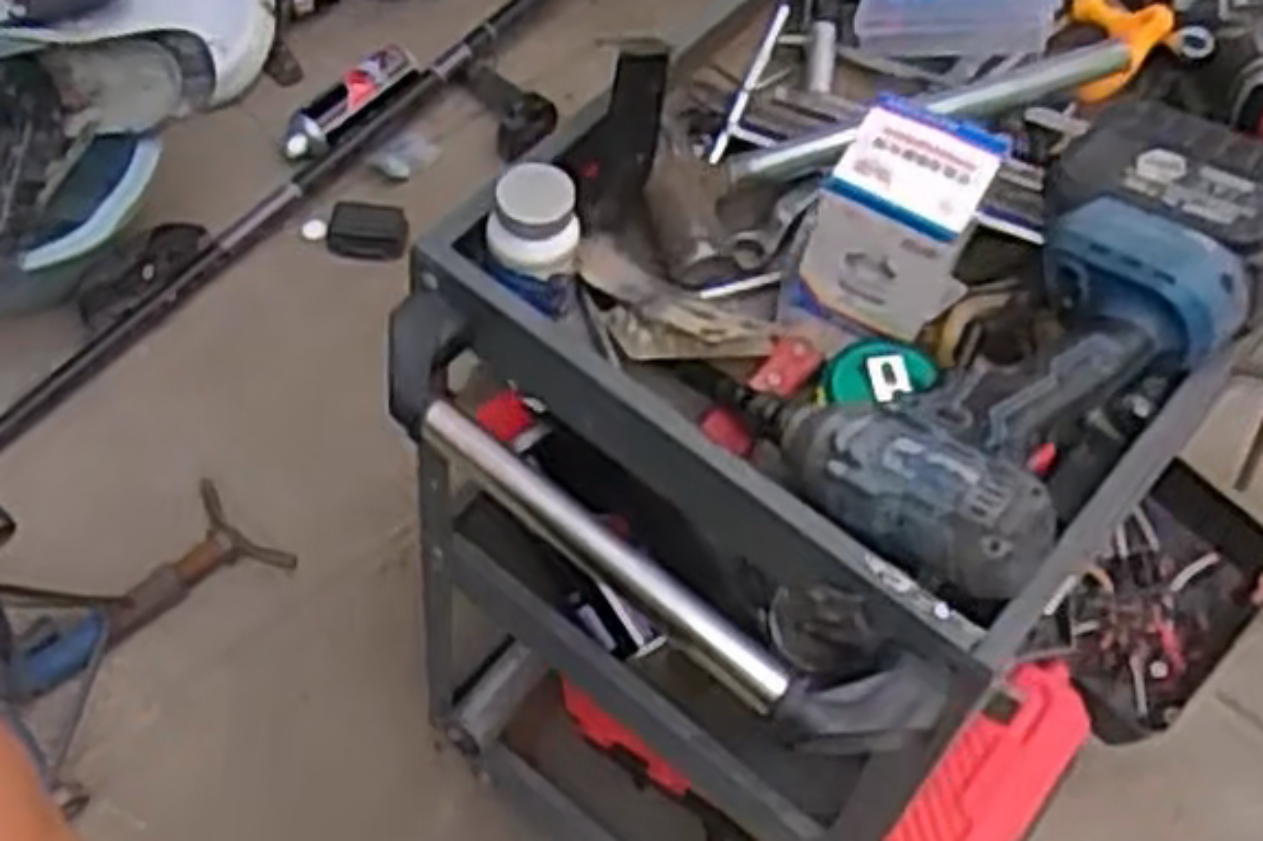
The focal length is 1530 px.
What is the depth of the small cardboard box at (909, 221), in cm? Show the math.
Endpoints: (930, 114), (849, 333)
Actual size ≈ 12.2 cm
Size in the image = √((930 - 849)² + (333 - 114)²) = 233 px
Depth = focal length × actual size / size in the image = 1530 × 12.2 / 233 = 80.1 cm
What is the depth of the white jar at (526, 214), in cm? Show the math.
Endpoints: (533, 160), (534, 280)
Actual size ≈ 6.2 cm
Size in the image = √((534 - 533)² + (280 - 160)²) = 120 px
Depth = focal length × actual size / size in the image = 1530 × 6.2 / 120 = 79.0 cm
